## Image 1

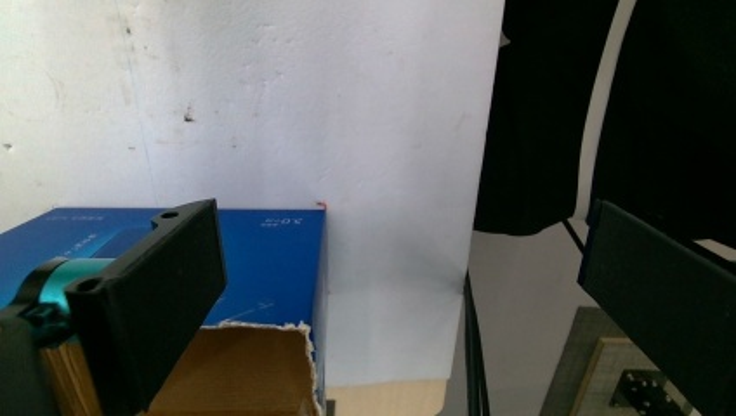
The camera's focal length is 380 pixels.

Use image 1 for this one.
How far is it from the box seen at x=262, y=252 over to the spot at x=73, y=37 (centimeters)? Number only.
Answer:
22.2
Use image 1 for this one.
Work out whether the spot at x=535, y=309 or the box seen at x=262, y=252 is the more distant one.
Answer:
spot at x=535, y=309
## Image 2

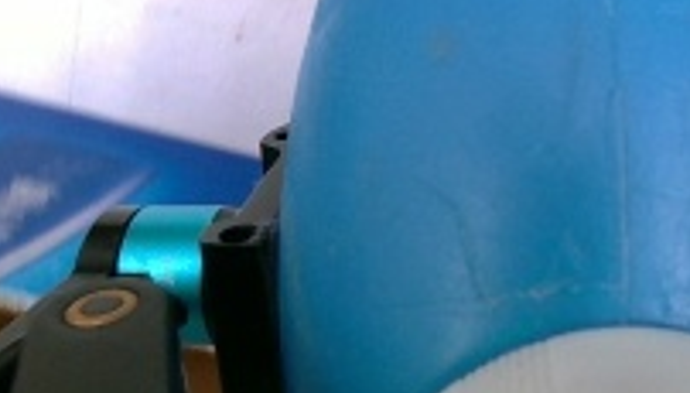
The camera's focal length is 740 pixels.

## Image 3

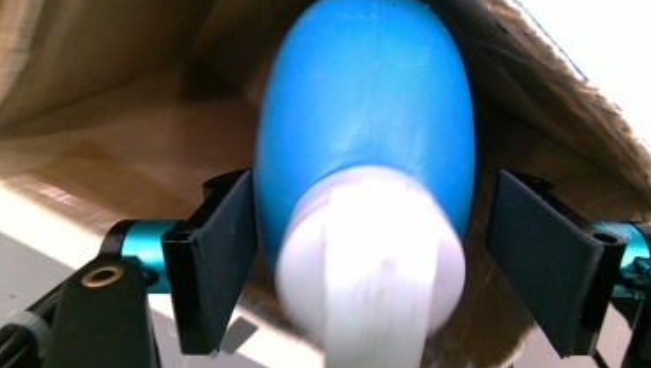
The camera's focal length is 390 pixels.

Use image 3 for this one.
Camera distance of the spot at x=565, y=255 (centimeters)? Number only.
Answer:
7.3
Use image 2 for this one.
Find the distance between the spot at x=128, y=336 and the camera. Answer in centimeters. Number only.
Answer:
7.5
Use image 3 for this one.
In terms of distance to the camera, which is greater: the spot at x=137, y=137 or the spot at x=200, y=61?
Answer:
spot at x=200, y=61
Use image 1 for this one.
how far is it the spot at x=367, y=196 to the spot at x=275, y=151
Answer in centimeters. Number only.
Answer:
9.1
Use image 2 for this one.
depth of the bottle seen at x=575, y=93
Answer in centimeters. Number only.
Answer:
6.6
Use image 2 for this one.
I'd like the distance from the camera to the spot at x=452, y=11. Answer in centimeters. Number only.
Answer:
7.1
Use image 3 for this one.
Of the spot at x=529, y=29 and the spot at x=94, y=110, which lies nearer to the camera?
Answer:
spot at x=529, y=29
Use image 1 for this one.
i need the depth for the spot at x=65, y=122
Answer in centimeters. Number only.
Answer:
30.9
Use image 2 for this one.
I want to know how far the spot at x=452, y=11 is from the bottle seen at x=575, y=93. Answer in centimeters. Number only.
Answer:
1.5
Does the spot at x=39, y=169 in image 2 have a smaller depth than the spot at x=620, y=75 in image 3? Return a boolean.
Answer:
False
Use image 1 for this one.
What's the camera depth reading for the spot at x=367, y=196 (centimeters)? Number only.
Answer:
34.9
